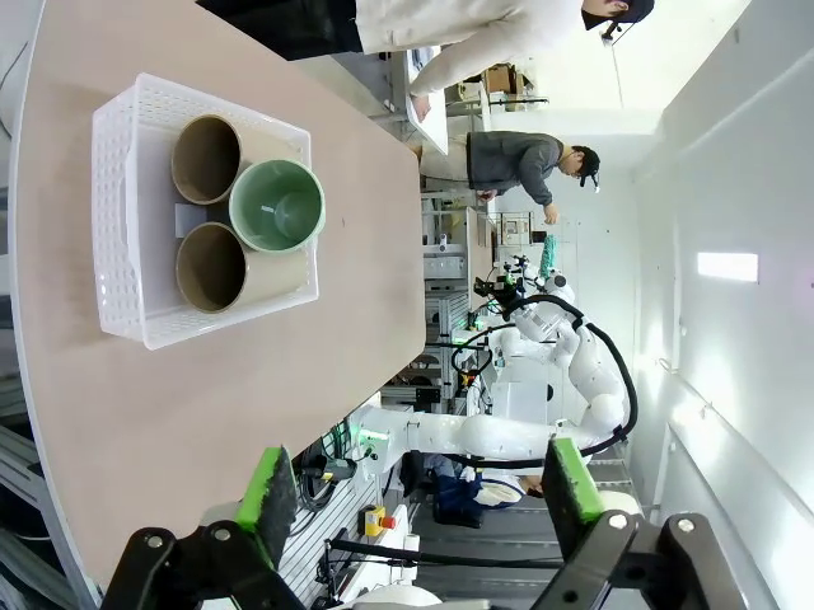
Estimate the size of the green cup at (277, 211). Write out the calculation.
Physical span ≈ 8.5 cm
Endpoints: (277, 159), (277, 252)
Span in the image = 252 − 159 = 93 px
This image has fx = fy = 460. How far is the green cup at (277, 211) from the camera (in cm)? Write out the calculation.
Depth = focal length × physical span / span in the image = 460 × 8.5 / 93 = 42.0 cm
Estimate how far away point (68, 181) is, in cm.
28.8
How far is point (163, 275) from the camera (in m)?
0.40
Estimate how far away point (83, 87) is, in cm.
28.6
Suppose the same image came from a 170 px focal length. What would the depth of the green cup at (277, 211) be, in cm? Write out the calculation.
Depth = focal length × physical span / span in the image = 170 × 8.5 / 93 = 15.5 cm
